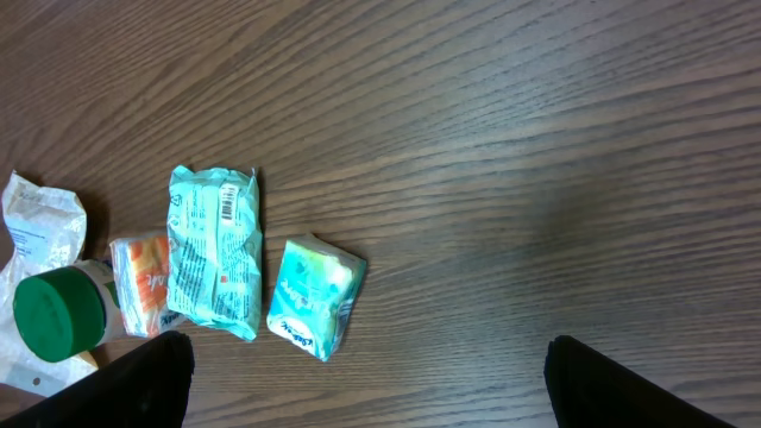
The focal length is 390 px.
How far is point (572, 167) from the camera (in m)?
0.22
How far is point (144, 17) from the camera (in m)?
0.31
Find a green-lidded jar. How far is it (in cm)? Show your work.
Location: (67, 315)
Edges: (56, 270), (79, 351)
Apparent size = sqrt((79 - 56)^2 + (351 - 270)^2) = 84 px
Real size: about 6.1 cm
Distance from the camera = focal length * real size / apparent size = 390 * 6.1 / 84 = 28.3 cm
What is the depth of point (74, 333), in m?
0.27
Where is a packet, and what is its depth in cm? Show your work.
Location: (212, 221)
Edges: (213, 327), (215, 167)
Apparent size = sqrt((215 - 213)^2 + (327 - 167)^2) = 160 px
Real size: about 12.1 cm
Distance from the camera = focal length * real size / apparent size = 390 * 12.1 / 160 = 29.5 cm
